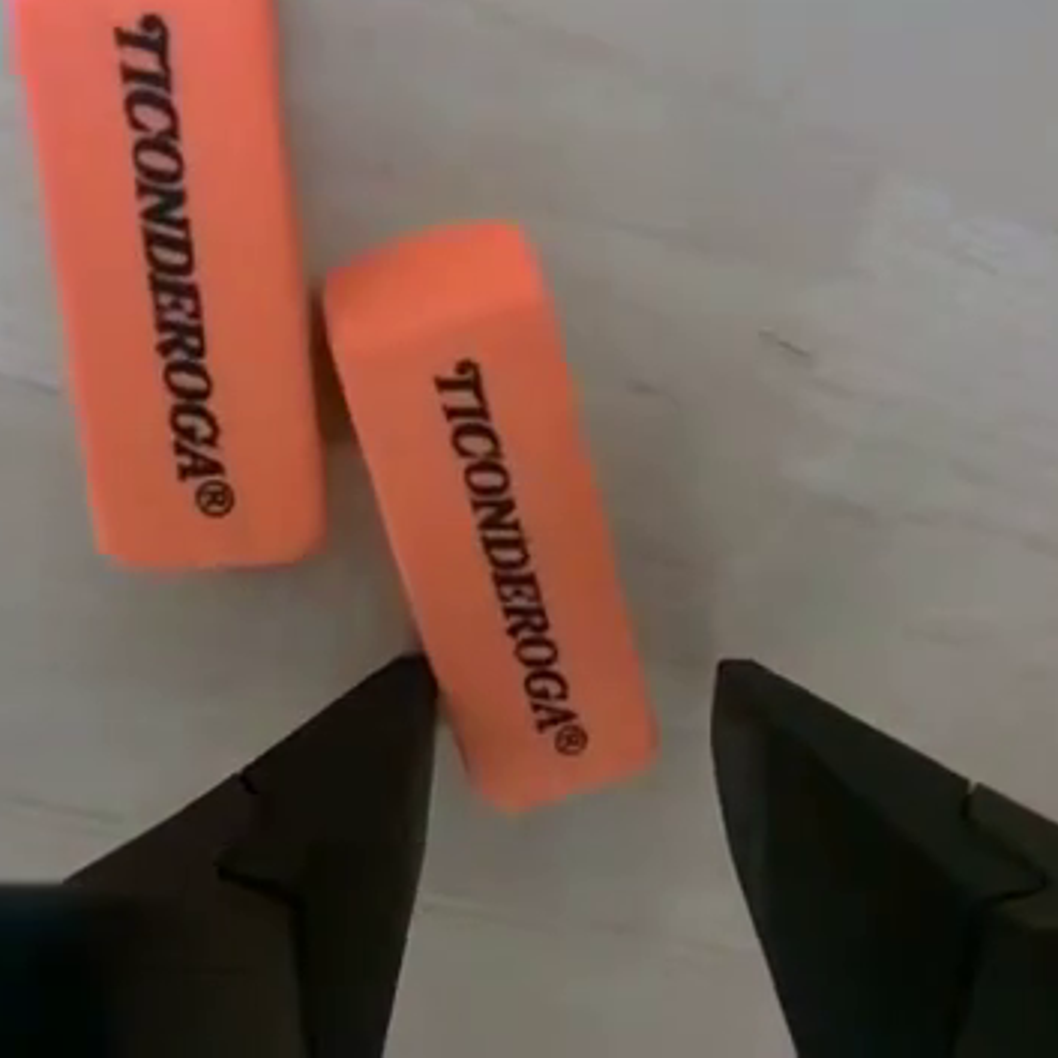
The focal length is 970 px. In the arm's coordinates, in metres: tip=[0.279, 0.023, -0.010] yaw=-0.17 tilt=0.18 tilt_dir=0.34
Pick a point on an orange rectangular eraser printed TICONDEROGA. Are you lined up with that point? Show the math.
Orange rectangular eraser printed TICONDEROGA: pixel (493, 505)
Going straight down, the gripper lands at: (569, 697)
Gap right in the picture ≈ -0.012 m
Gap up in the picture ≈ 0.026 m
Picture right, in the arm's axes = (cos(yaw), sin(yaw)) = (cos(-0.17), sin(-0.17)) = (0.986, -0.169)
Picture up, in the arm's axes = (-sin(yaw), cos(yaw)) = (0.169, 0.986)
Move = gap right · picture right + gap up · picture up = -0.012 · (0.986, -0.169) + 0.026 · (0.169, 0.986) = (-0.007, 0.028) m
Goal = tip + move = (0.279, 0.023) + (-0.007, 0.028) = (0.272, 0.051) m
Distance to move = √((-0.007)² + 0.028²) = 0.029 m
Lined up (within 0.02 m)? 0.029 ≥ 0.02, so no
